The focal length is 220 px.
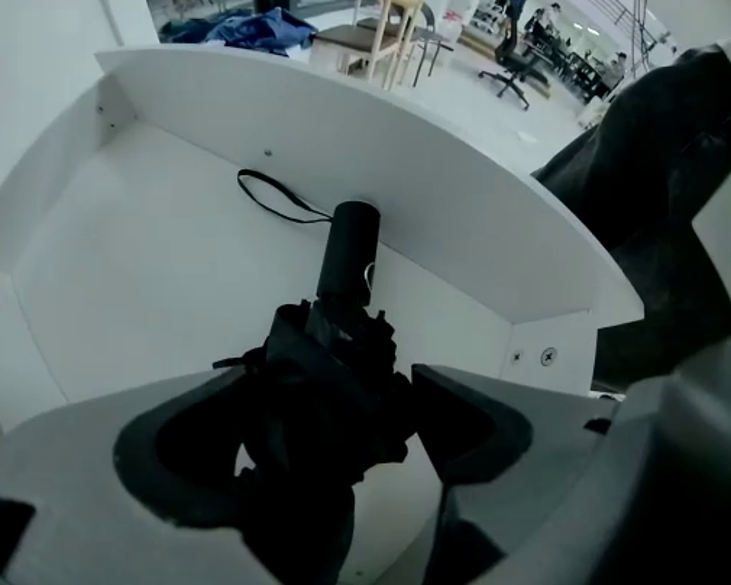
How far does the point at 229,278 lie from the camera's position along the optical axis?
7.15 inches

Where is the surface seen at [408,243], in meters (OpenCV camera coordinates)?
(0.042, -0.046, 0.209)

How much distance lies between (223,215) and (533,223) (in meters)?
0.269

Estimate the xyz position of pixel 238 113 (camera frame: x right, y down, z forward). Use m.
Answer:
(-0.106, -0.153, 0.132)

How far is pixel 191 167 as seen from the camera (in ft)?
0.604

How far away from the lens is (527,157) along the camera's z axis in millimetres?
1407

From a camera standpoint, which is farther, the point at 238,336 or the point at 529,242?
the point at 238,336

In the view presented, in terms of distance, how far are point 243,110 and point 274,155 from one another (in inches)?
1.92

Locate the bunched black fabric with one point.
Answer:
(320, 393)

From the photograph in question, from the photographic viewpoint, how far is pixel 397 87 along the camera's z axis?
122.1 centimetres

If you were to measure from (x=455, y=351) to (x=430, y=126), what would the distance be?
0.677 ft

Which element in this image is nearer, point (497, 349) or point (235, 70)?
point (235, 70)

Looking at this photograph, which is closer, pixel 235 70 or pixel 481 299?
pixel 235 70

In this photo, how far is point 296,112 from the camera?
0.392ft

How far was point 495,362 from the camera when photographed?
238 mm

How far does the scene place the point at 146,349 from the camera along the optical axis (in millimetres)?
149

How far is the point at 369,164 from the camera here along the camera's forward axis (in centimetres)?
14.2

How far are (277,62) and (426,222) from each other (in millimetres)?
159
